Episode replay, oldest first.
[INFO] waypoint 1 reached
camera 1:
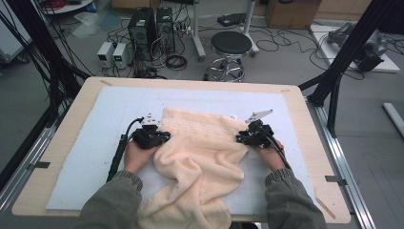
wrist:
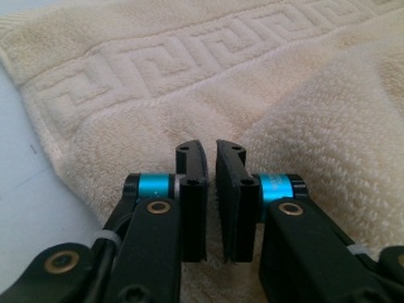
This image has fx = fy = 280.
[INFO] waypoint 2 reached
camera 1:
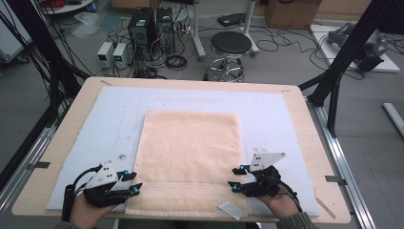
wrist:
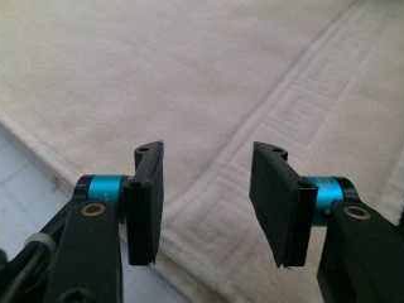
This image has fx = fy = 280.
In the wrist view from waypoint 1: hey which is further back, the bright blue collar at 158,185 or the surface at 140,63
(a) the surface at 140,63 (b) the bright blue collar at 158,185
a
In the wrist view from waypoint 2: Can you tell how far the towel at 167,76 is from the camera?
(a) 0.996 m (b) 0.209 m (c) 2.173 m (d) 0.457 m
b
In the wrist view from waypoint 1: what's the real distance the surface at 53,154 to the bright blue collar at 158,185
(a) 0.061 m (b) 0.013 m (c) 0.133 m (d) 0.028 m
a
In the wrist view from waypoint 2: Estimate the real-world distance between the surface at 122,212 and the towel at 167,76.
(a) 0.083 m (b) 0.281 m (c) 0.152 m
c
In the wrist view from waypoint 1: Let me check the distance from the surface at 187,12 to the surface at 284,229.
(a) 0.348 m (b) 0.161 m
b
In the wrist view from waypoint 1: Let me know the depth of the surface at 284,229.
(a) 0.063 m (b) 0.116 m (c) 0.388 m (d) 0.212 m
a
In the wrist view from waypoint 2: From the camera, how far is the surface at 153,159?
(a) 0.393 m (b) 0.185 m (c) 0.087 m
c
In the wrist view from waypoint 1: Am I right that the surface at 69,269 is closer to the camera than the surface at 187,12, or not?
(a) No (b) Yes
b
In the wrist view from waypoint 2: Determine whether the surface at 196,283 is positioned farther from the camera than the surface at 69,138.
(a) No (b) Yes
a
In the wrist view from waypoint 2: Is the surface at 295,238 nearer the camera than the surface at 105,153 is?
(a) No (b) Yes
b
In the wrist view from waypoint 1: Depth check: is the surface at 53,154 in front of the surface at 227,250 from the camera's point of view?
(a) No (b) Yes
a
